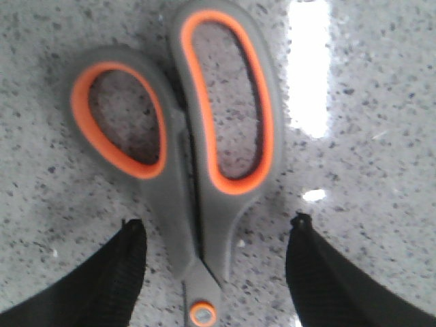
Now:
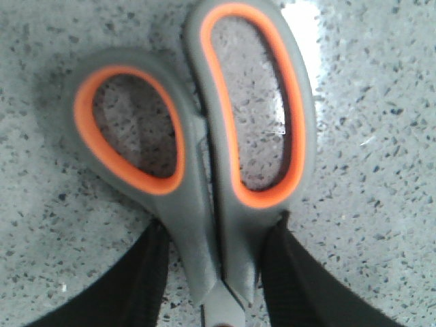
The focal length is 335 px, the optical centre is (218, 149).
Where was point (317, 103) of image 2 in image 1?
[283, 102]
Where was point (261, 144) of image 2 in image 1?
[236, 136]
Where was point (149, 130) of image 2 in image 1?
[135, 118]
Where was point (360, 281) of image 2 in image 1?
hidden
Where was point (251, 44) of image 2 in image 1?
[229, 47]
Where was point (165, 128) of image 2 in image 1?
[149, 117]
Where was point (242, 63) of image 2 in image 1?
[220, 64]
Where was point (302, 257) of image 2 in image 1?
on the gripper
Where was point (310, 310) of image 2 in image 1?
on the gripper
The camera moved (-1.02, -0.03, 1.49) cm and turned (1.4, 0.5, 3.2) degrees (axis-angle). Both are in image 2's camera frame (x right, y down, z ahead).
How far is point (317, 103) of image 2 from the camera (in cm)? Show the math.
In image 1: (283, 102)
Lens distortion: small
Corrected for the turn = (283, 102) rotated by (-1.4, -0.5, -3.2) degrees = (277, 107)
Disparity in x = 277 − 317 = -40 px
Pixels from centre = 277 − 218 = 59 px
Depth = (focal length × move right − pixels from centre × move ahead) ÷ disparity = (335 × (-1.02) − 59 × 1.49) ÷ (-40) = (-341.7 − 87.91) ÷ (-40) = -429.61 ÷ (-40) = 10.7 cm
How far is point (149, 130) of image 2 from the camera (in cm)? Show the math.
In image 1: (135, 118)
Lens distortion: small
Corrected for the turn = (135, 118) rotated by (-1.4, -0.5, -3.2) degrees = (131, 131)
Disparity in x = 131 − 149 = -18 px
Pixels from centre = 131 − 218 = -87 px
Depth = (focal length × move right − pixels from centre × move ahead) ÷ disparity = (335 × (-1.02) − (-87) × 1.49) ÷ (-18) = (-341.7 − (-129.63)) ÷ (-18) = -212.07 ÷ (-18) = 11.8 cm
